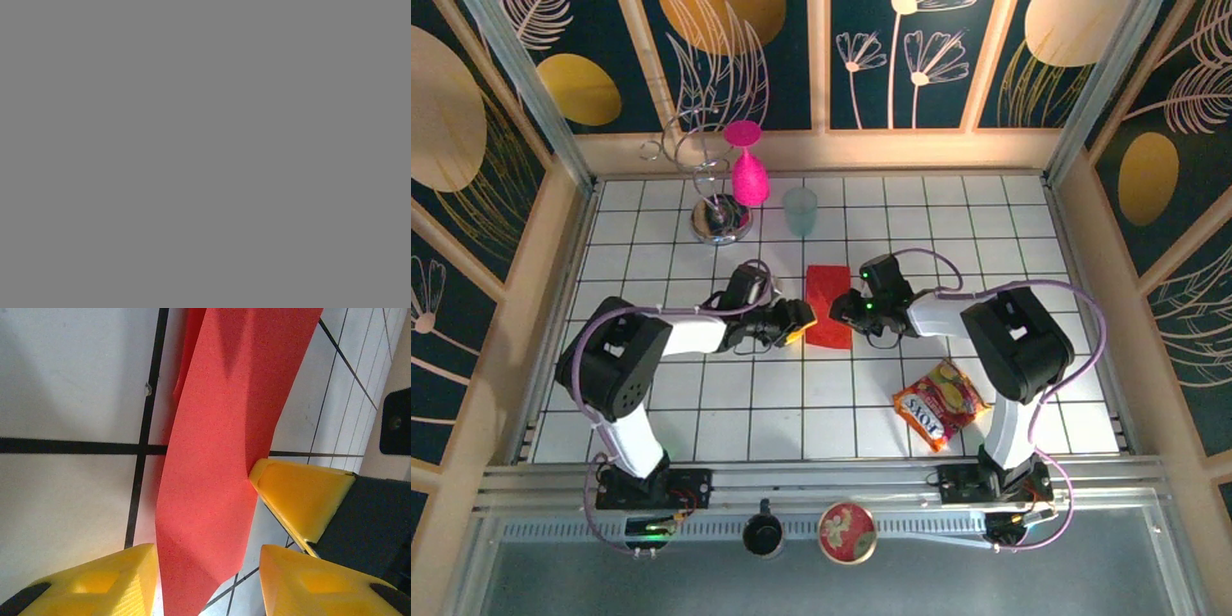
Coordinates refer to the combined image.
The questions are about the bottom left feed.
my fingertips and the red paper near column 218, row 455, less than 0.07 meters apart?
yes
